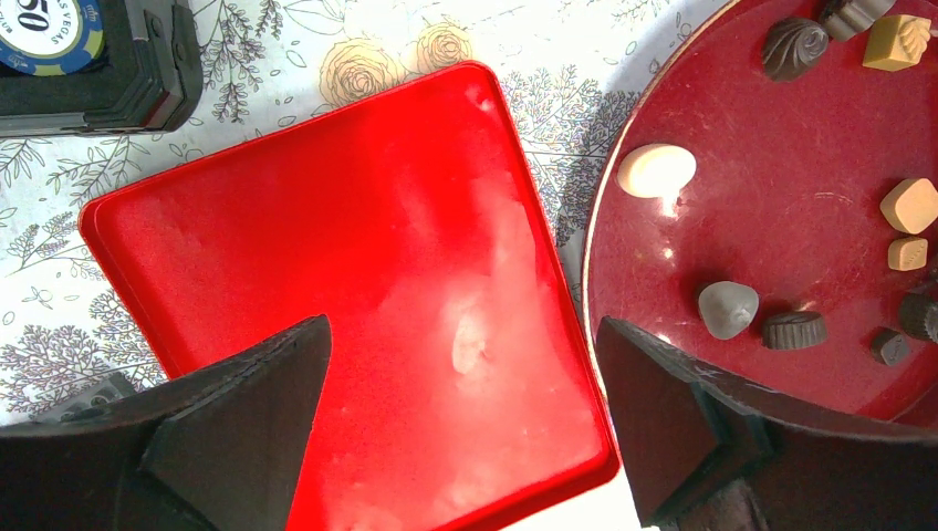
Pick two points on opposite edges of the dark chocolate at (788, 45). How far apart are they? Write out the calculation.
Physical span ≈ 2.8 cm
Edge pixels: (771, 28), (811, 68)
Span in pixels = √((811 − 771)² + (68 − 28)²) = 57 px
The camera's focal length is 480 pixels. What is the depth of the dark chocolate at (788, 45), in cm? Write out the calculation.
Distance = focal length × physical span ÷ span in pixels = 480 × 2.8 ÷ 57 = 23.6 cm
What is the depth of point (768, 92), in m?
0.248
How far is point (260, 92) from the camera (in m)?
0.216
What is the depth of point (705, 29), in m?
0.212
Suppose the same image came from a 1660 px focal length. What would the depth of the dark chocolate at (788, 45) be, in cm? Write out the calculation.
Distance = focal length × physical span ÷ span in pixels = 1660 × 2.8 ÷ 57 = 81.5 cm
